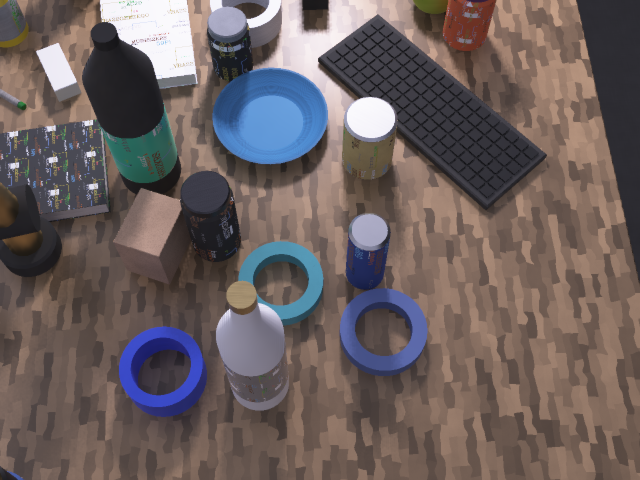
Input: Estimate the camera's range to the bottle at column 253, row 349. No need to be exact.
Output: 92 centimeters
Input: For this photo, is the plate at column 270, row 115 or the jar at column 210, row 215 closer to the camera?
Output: the jar
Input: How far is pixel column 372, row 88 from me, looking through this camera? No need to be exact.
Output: 131 centimeters
